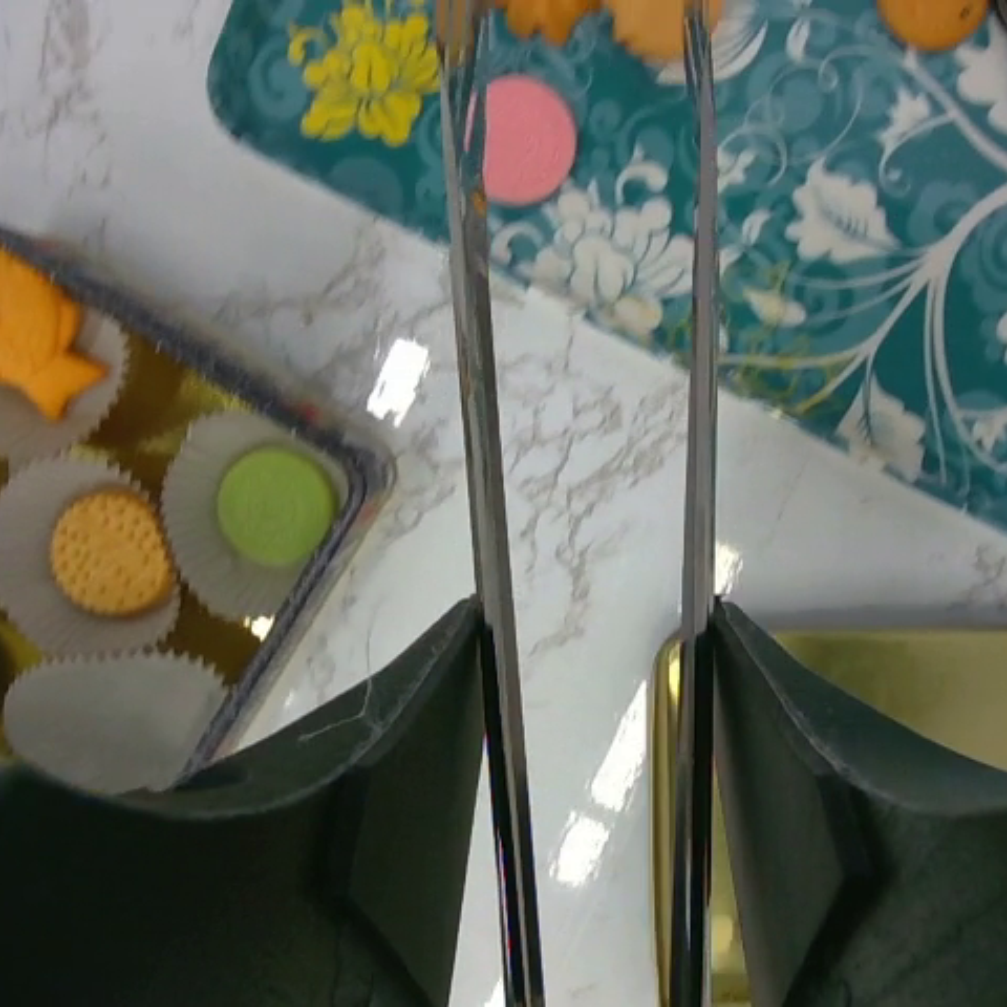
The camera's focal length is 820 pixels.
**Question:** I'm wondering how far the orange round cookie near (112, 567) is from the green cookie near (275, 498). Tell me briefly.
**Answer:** The distance is about 2.6in.

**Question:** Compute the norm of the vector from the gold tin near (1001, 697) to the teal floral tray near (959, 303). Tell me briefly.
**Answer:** Around 6.3in.

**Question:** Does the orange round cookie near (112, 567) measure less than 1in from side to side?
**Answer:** no

